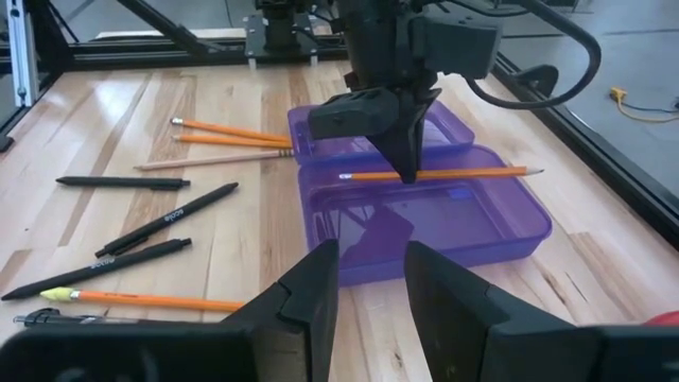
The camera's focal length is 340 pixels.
Which one is less deep in the scene, the point at <651, 29> or the point at <305, 167>? point at <305, 167>
closest to cam between the point at <154, 216> and the point at <22, 81>? point at <154, 216>
How far is it from the point at <567, 318> over to the point at <305, 167> (centimetres)? Just the number. 26.9
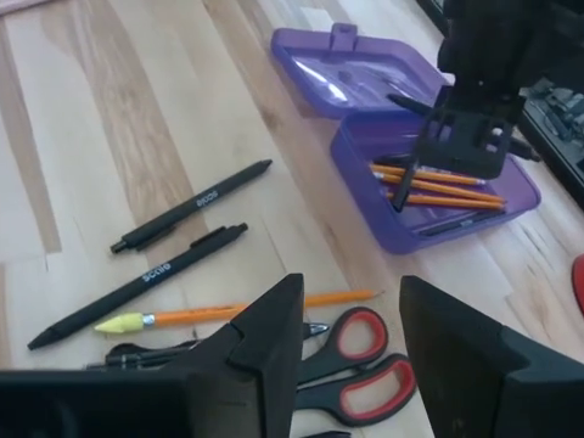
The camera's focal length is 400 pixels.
Which one is less deep in the scene, the point at <386, 380> or the point at <445, 185>? point at <386, 380>
closest to cam between the point at <403, 265> and the point at <347, 297>? point at <347, 297>
How far is it from the point at <7, 128> over to the point at <403, 265> (centimetres)? Just the number. 31.0
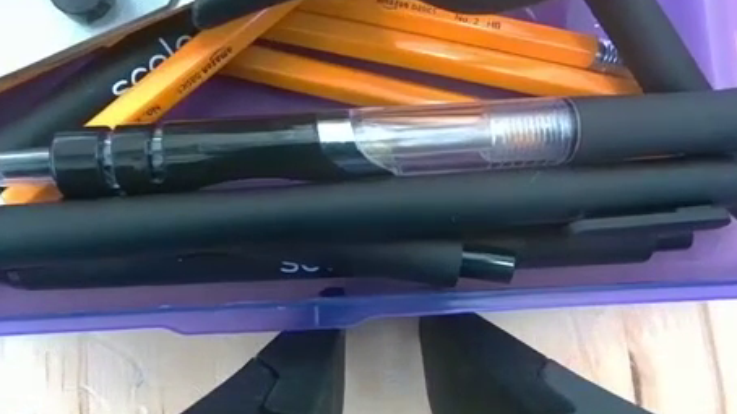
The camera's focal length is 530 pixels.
closest to cam between the point at <401, 124> and the point at <327, 90>? point at <401, 124>
How far is it from the point at <546, 250> over to the point at <401, 124> (centimetres)? Just the number. 3.4
